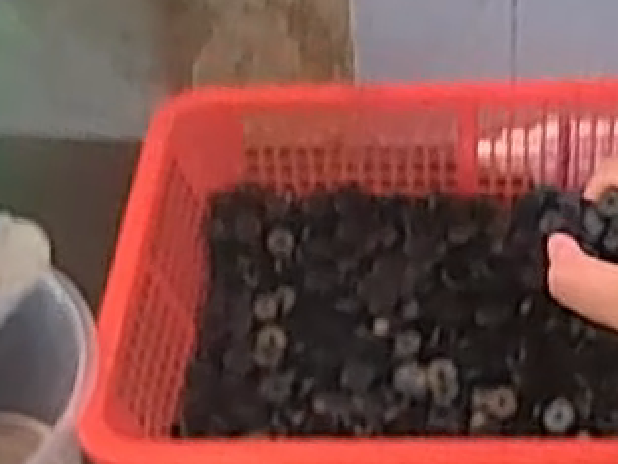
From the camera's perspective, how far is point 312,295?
59.8 centimetres

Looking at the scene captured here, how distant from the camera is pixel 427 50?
0.669 metres

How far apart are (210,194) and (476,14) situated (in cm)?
16.0

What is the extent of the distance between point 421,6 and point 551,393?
8.64 inches

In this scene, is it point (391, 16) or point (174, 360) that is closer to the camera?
point (174, 360)

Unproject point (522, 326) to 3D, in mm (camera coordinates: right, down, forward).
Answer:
(93, 41, 566)

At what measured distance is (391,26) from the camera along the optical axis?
2.181 feet

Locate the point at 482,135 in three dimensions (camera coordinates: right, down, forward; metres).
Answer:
(0.085, -0.047, 0.633)

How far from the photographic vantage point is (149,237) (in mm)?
572

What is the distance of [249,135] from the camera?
64.0 cm

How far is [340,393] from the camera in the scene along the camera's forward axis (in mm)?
553

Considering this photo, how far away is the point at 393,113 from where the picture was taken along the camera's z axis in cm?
63.5

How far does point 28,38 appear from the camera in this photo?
2.758 feet

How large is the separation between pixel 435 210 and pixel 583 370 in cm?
12.1

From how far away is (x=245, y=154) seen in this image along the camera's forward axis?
2.112 ft

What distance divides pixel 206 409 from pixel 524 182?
0.641 feet

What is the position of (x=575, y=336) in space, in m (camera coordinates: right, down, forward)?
(0.114, 0.045, 0.560)

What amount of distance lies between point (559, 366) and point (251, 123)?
7.66 inches

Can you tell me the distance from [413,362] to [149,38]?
0.350 meters
